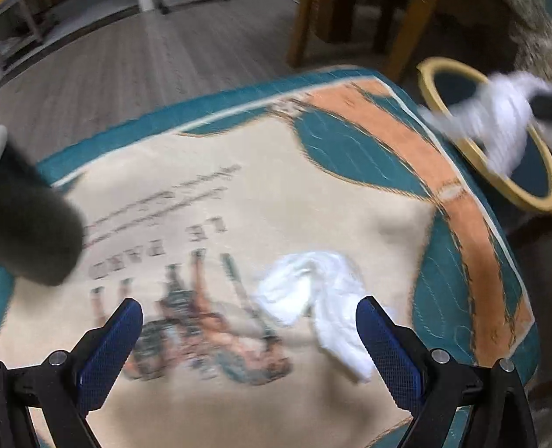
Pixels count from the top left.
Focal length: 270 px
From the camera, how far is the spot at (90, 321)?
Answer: About 6.1 inches
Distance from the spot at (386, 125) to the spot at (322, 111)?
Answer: About 2.7 inches
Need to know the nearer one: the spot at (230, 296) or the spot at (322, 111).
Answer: The spot at (230, 296)
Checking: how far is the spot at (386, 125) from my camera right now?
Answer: About 9.8 inches
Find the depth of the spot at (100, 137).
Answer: About 8.7 inches
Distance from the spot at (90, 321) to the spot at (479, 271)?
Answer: About 12.6 inches
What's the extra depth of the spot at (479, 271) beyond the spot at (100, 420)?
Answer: About 2.5 inches
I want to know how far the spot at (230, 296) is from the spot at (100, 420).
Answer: About 5.5 inches
